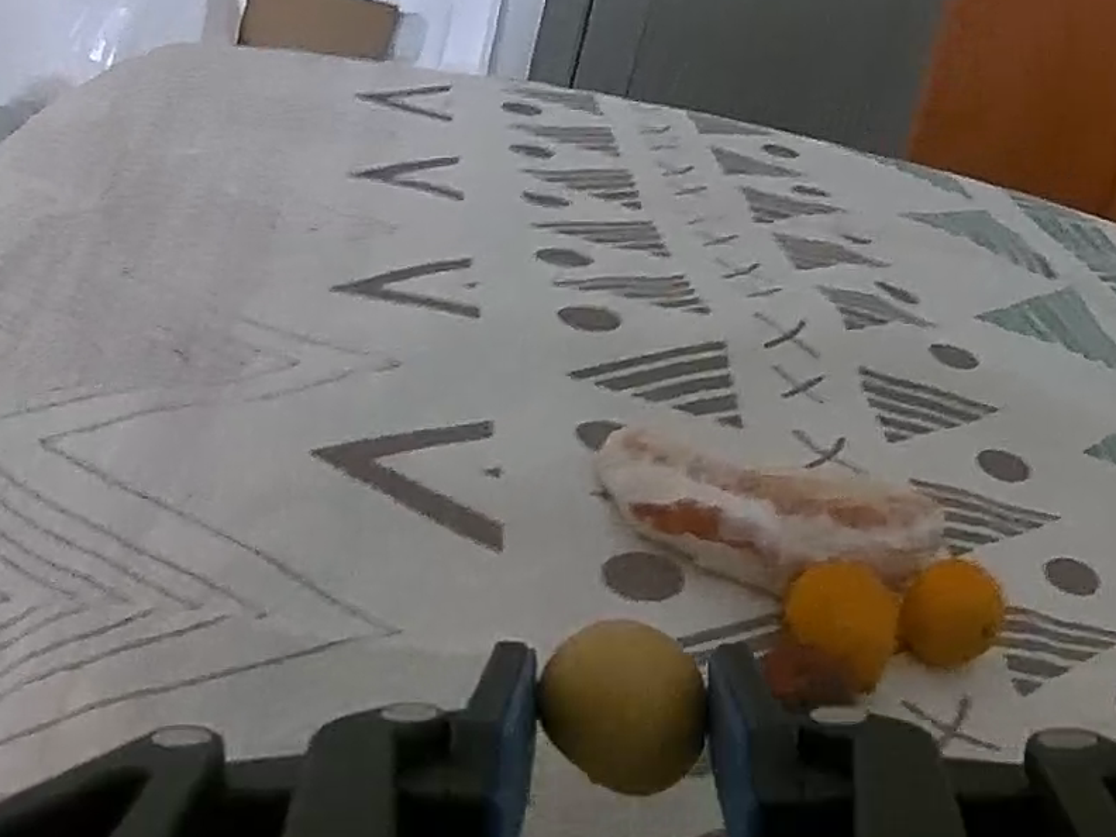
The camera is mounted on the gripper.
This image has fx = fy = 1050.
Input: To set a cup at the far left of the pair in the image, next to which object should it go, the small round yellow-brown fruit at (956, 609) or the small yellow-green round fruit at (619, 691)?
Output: the small yellow-green round fruit
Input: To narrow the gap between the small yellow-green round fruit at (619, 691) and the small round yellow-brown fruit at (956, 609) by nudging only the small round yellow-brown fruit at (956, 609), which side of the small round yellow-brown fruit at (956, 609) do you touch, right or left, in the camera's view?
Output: right
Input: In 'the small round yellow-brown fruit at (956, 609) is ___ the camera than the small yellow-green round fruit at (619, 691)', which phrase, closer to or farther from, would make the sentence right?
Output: farther from
